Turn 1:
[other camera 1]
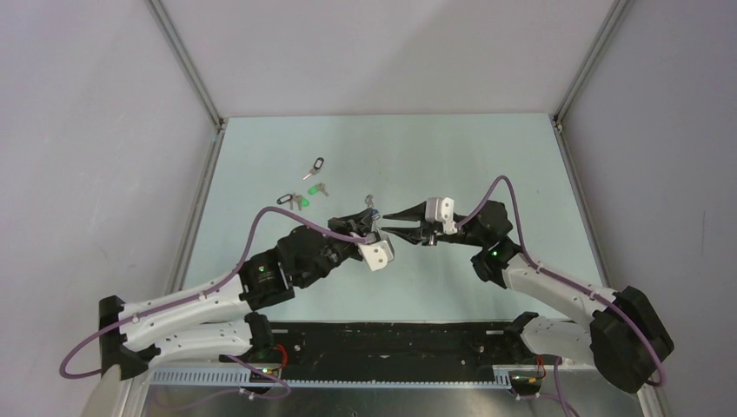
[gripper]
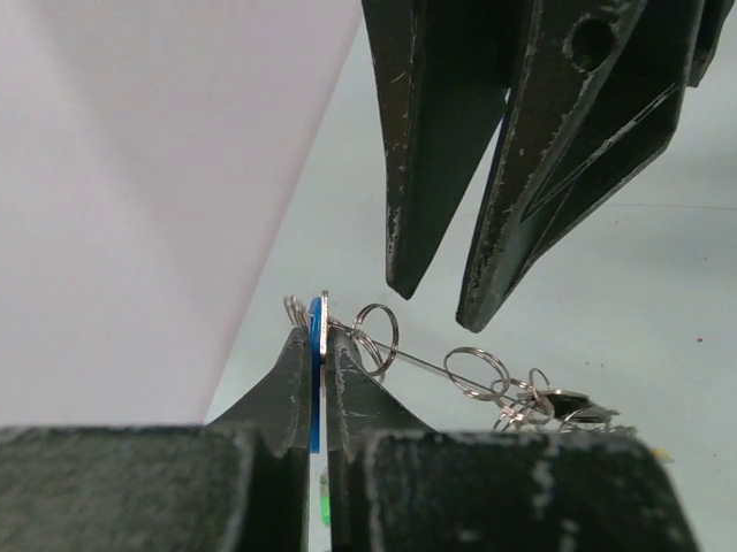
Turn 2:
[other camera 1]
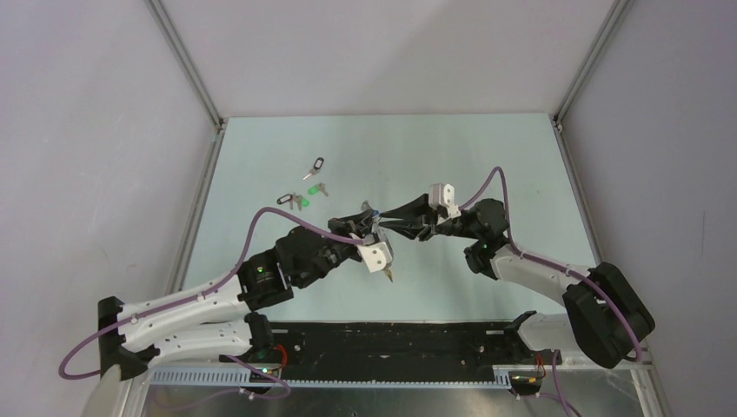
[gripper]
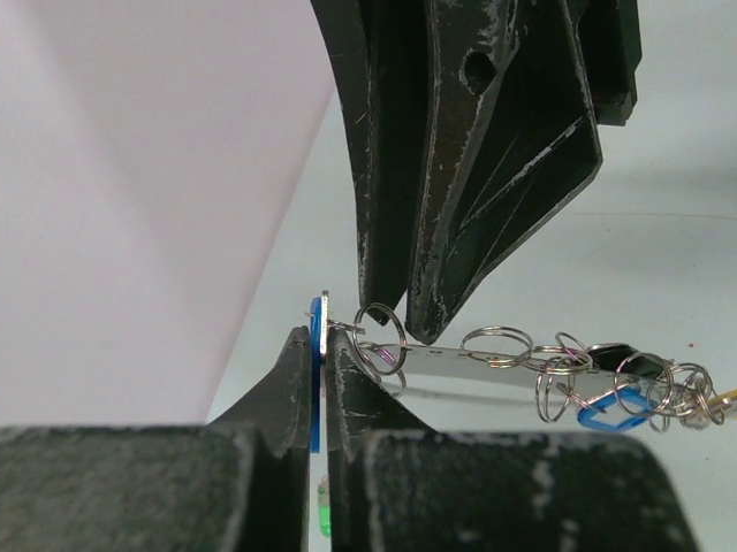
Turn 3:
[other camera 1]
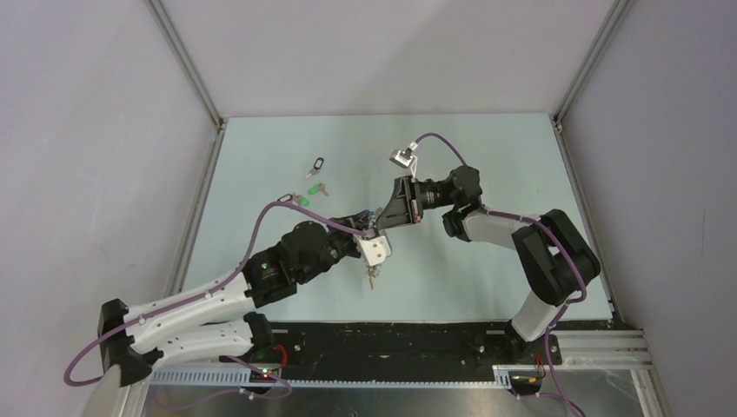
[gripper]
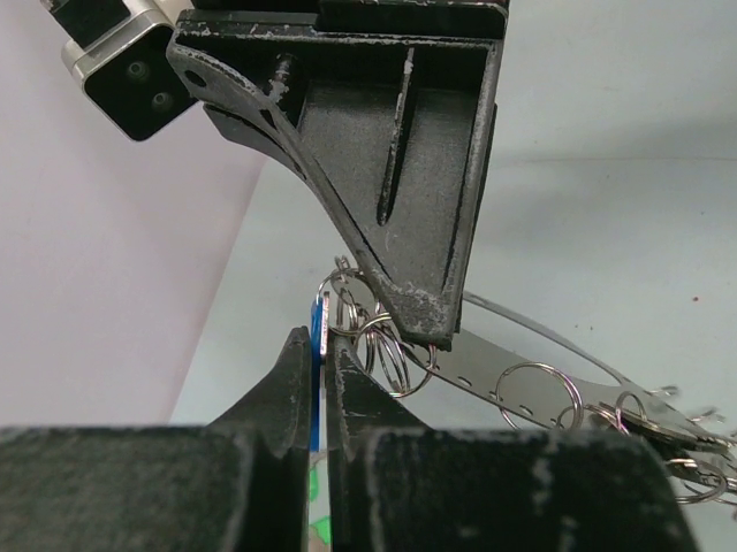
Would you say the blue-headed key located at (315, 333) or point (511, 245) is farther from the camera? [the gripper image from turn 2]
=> Point (511, 245) is deeper.
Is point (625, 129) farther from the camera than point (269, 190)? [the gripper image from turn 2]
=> no
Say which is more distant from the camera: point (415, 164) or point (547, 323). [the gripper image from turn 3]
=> That would be point (547, 323).
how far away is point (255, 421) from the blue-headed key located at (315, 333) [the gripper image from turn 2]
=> My estimate is 0.056 m.
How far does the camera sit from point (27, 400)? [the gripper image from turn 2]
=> 0.579 m from the camera.
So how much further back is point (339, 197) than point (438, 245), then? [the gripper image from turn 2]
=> 0.537 m behind.
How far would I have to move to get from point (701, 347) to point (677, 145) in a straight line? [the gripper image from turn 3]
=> I'd say 0.138 m.
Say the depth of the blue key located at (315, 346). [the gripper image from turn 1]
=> Depth: 0.123 m.
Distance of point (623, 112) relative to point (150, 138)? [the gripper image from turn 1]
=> Straight line: 0.619 m.
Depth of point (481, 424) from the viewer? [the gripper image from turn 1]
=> About 0.421 m from the camera.
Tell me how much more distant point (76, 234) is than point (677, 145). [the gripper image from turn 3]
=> Estimated 0.227 m.
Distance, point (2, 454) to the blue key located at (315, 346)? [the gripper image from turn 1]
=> That's roughly 0.092 m.
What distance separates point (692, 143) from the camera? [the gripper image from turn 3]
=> Looks like 0.344 m.
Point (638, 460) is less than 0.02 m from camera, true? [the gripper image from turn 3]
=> no
